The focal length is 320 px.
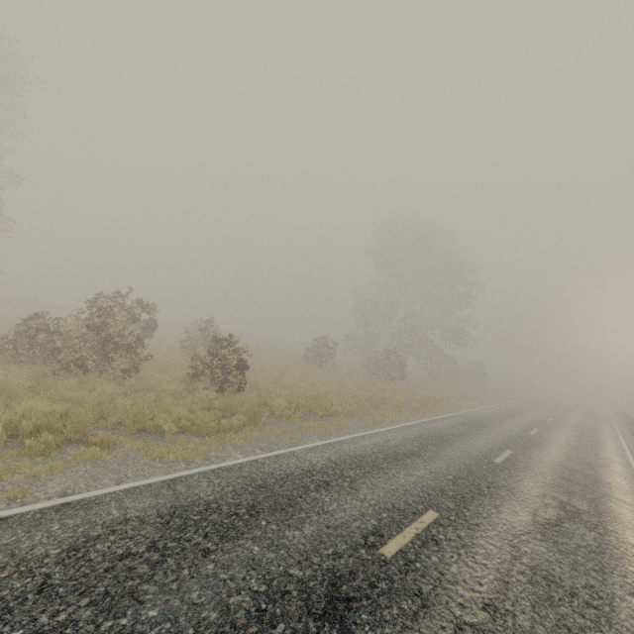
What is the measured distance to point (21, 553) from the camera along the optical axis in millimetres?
3559

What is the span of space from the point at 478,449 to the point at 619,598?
6527 mm

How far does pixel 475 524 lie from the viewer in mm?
5898

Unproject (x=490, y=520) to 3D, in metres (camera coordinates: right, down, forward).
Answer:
(3.38, 3.96, 6.16)

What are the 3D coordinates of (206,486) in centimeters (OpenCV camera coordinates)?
(-196, 302, 564)

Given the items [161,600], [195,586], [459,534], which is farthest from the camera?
[459,534]

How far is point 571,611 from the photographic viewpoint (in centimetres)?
420

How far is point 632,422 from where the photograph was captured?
24.0 m

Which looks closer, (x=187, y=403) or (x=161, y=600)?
(x=161, y=600)

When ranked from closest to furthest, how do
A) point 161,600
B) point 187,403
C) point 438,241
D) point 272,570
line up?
point 161,600 < point 272,570 < point 187,403 < point 438,241

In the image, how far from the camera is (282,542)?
445 centimetres

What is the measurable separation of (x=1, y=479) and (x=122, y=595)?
12.0ft

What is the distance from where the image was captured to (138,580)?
3.44m

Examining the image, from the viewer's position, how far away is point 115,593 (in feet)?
10.6

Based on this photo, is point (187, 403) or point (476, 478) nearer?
point (476, 478)

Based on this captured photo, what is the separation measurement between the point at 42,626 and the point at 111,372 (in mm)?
11470

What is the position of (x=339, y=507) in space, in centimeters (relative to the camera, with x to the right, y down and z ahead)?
(40, 338, 562)

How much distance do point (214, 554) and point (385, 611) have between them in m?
2.15

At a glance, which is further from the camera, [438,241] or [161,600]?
[438,241]

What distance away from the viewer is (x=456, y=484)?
24.8ft
